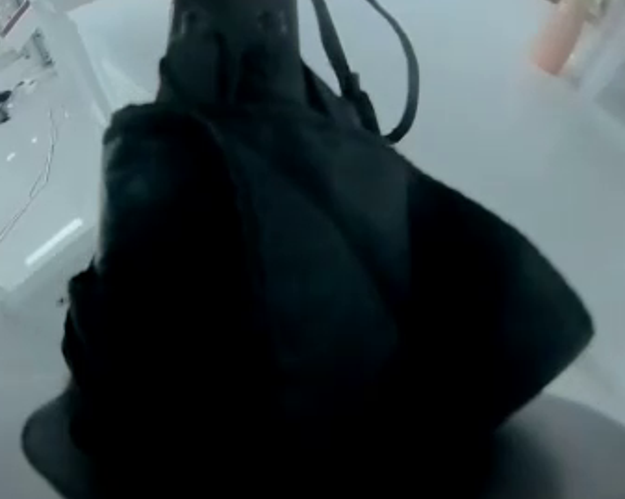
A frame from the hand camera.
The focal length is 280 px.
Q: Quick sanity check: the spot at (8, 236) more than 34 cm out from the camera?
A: yes
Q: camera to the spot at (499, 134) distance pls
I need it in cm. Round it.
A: approx. 24 cm
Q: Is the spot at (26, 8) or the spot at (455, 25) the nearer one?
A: the spot at (455, 25)
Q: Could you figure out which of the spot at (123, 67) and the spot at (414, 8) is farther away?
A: the spot at (414, 8)
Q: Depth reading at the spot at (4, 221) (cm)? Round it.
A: approx. 70 cm
